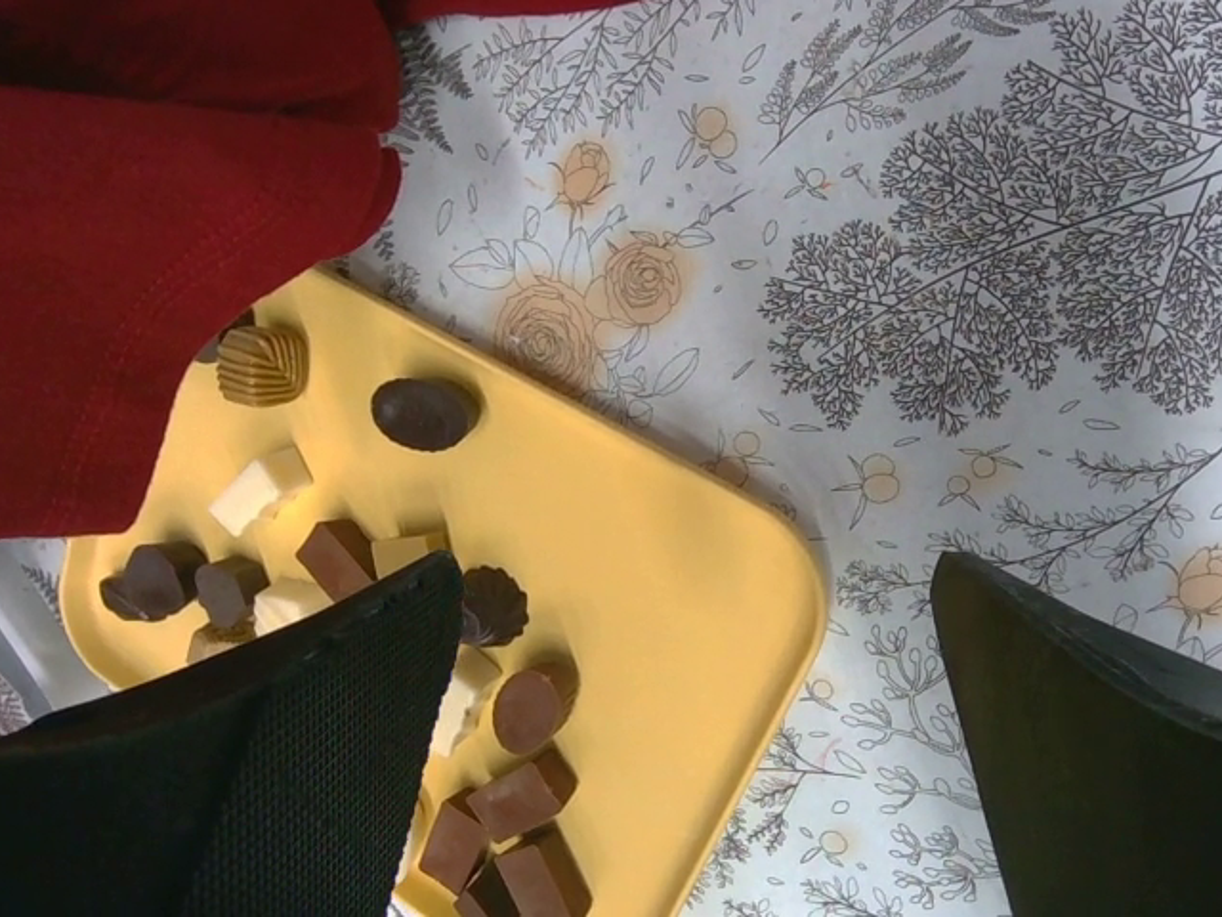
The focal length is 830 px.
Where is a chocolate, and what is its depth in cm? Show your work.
Position in the image: (424, 409)
Edges: (370, 411), (477, 419)
Size in the image = √((477 − 370)² + (419 − 411)²) = 107 px
Real size ≈ 3.7 cm
Distance from the camera = focal length × real size ÷ size in the image = 830 × 3.7 ÷ 107 = 28.7 cm
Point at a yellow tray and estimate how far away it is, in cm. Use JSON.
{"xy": [671, 581], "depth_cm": 27.6}
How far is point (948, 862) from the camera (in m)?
0.264
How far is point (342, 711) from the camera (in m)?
0.101
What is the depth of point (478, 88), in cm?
27.1
